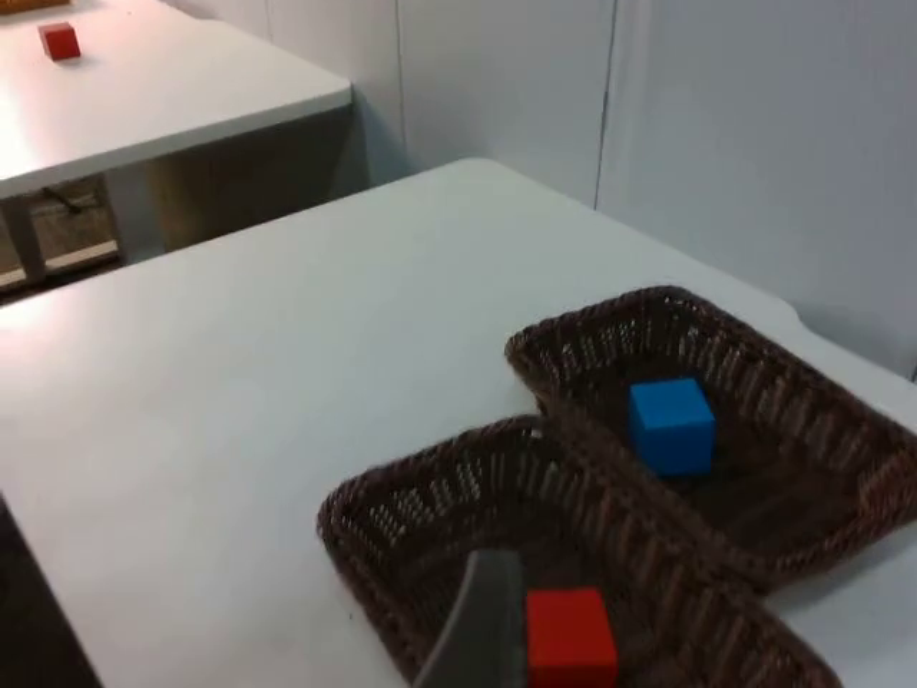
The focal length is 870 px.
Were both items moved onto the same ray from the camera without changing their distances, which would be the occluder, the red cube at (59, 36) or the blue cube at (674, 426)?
The blue cube.
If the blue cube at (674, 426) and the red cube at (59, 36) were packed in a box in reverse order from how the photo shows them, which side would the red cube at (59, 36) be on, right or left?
Right.
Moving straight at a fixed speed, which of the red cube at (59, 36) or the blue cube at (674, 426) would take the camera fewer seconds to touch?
The blue cube.
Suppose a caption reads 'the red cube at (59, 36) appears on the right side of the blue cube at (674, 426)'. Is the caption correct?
No.
